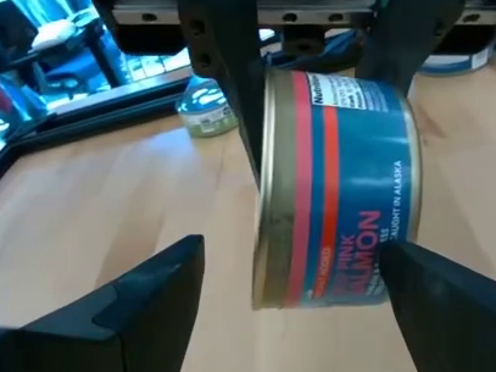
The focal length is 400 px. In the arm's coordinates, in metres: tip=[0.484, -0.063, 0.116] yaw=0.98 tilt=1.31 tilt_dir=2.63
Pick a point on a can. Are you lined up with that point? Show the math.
Can: pixel (339, 175)
Going straight down, the gripper lands at: (296, 252)
Gap right in the picture ~ 0.017 m
Gap up in the picture ~ 0.013 m
Picture right, in the arm's axes = (cos(yaw), sin(yaw)) = (cos(0.98), sin(0.98)) = (0.557, 0.830)
Picture up, in the arm's axes = (-sin(yaw), cos(yaw)) = (-0.830, 0.557)
Move = gap right * picture right + gap up * picture up = 0.017 * (0.557, 0.830) + 0.013 * (-0.830, 0.557) = (-0.001, 0.021) m
Goal = tip + move = (0.484, -0.063) + (-0.001, 0.021) = (0.483, -0.042) m
Length of the move = sqrt((-0.001)**2 + 0.021**2) = 0.021 m
Lined up (within 0.02 m)? 0.021 >= 0.02, so no
